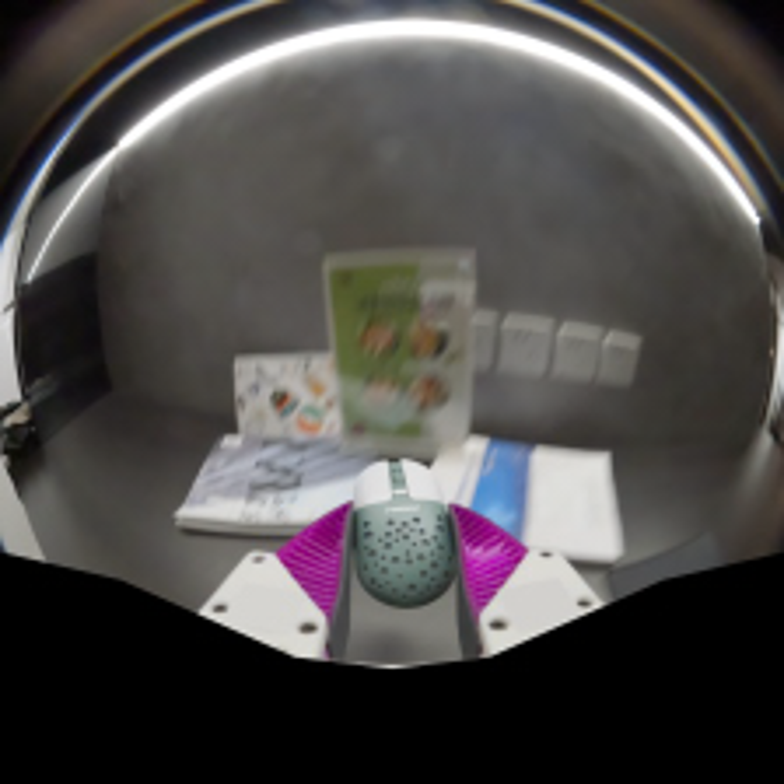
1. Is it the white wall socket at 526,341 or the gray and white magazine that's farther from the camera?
the white wall socket
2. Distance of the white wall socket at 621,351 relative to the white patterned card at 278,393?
about 649 mm
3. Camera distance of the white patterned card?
about 537 mm
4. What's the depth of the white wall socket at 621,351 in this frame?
about 451 mm
